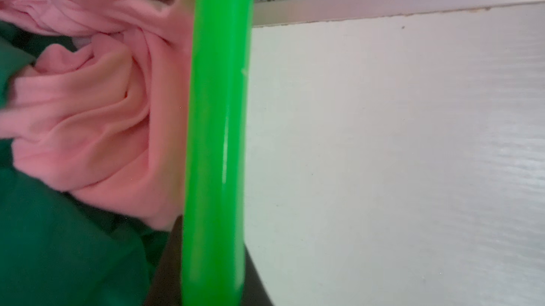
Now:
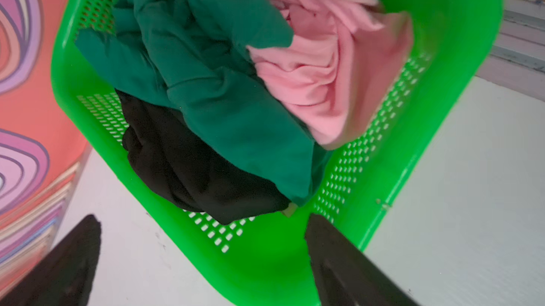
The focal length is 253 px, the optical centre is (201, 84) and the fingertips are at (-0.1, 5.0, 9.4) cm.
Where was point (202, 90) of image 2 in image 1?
out of view
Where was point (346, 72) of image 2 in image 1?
[156, 94]
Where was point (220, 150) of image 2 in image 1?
out of view
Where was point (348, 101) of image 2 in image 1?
[163, 139]
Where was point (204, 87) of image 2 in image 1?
out of view
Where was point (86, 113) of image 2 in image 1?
out of view
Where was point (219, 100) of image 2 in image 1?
out of view
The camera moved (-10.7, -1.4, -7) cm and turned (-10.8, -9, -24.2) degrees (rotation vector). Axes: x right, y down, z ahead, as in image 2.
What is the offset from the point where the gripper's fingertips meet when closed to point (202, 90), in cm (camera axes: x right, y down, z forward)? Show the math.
Same point in image 1: out of view, so can't triangulate
Estimated depth ≈ 19.4 cm
Right of the camera = (x − centre x) × depth / focal length = (202 − 201) × 19.4 / 253 = 0.1 cm
Down from the camera = (y − centre y) × depth / focal length = (90 − 84) × 19.4 / 253 = 0.5 cm
Offset = (right, down, depth) − fingertips = (0.1, 0.5, 19.4) − (-0.1, 5.0, 9.4) = (0.2, -4.5, 10.0) cm
Between the fingers? no
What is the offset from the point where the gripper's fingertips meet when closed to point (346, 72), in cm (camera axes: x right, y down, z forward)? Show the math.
Same point in image 1: (156, 94)
Lens distortion: small
Without the rotation = (156, 94) rotated by (10.8, 9, 24.2) degrees = (205, 36)
Disparity in x = 205 − 346 = -141 px
Pixels from centre = 205 − 201 = 4 px
Depth = (focal length × move right − pixels from centre × move ahead) / disparity = (253 × (-10.7) − 4 × (-7)) / (-141) = (-2707.1 − (-28)) / (-141) = -2679.1 / (-141) = 19.0 cm
Right of the camera = (x − centre x) × depth / focal length = (346 − 201) × 19.0 / 253 = 10.9 cm
Down from the camera = (y − centre y) × depth / focal length = (72 − 84) × 19.0 / 253 = -0.9 cm
Offset = (right, down, depth) − fingertips = (10.9, -0.9, 19.0) − (-0.1, 5.0, 9.4) = (11.0, -5.9, 9.6) cm
Between the fingers? no
